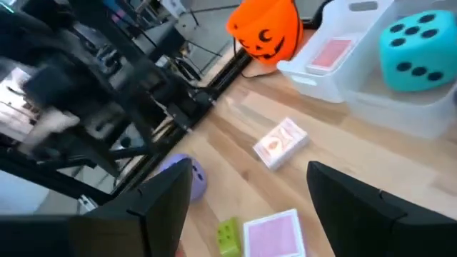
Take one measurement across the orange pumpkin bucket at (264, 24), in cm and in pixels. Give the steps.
Real span ≈ 18.4 cm
Edge pixels: (228, 32), (303, 32)
Span in the image = 303 - 228 = 75 px
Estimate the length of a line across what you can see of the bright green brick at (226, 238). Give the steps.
Real span ≈ 3.5 cm
Edge pixels: (218, 240), (238, 236)
Span in the image = sqrt((238 - 218)^2 + (240 - 236)^2) = 20 px
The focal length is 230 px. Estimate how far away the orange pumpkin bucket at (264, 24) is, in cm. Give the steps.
Depth = focal length * real span / span in the image = 230 * 18.4 / 75 = 56.4 cm
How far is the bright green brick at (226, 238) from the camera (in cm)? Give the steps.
Depth = focal length * real span / span in the image = 230 * 3.5 / 20 = 40.2 cm
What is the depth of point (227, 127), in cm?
58.7
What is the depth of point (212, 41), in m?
3.560
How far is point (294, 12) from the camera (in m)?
0.536
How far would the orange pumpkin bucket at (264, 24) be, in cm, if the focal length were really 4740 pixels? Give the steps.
Depth = focal length * real span / span in the image = 4740 * 18.4 / 75 = 1162.9 cm
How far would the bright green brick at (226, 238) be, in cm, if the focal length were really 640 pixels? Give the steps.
Depth = focal length * real span / span in the image = 640 * 3.5 / 20 = 112.0 cm
